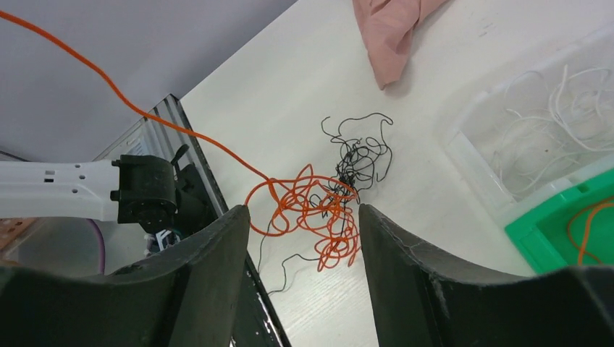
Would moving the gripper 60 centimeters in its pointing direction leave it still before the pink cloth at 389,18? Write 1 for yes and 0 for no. 0
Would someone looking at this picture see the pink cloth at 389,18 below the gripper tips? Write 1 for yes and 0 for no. 0
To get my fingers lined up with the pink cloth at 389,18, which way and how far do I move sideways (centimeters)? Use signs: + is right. 12.2
